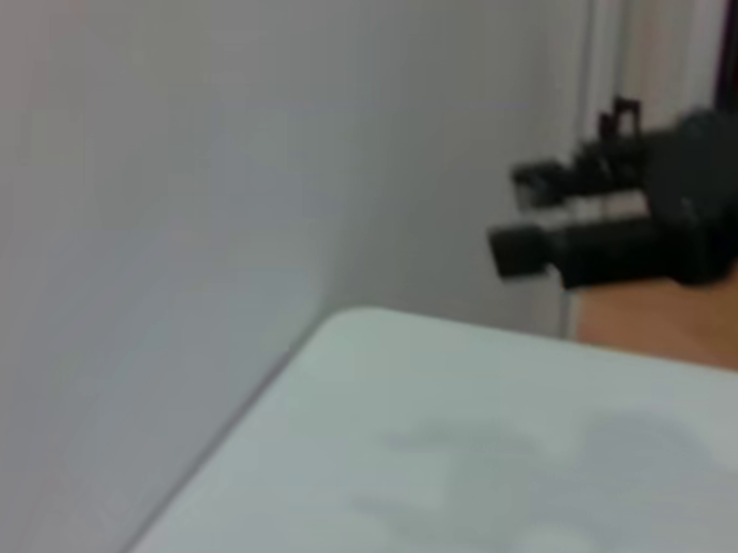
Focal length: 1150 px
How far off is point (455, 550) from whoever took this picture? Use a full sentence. From the lens, point (455, 550) is about 51.2 centimeters away.
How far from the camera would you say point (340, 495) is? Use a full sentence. Along the camera's viewing axis, point (340, 495) is 54.5 centimeters out.
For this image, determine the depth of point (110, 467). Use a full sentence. Point (110, 467) sits 49.1 centimeters from the camera.
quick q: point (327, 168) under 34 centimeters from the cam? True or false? false
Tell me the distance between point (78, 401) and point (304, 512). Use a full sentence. The straight-line distance between point (78, 401) and point (304, 512) is 13.0 centimeters.
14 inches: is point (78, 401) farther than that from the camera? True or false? true
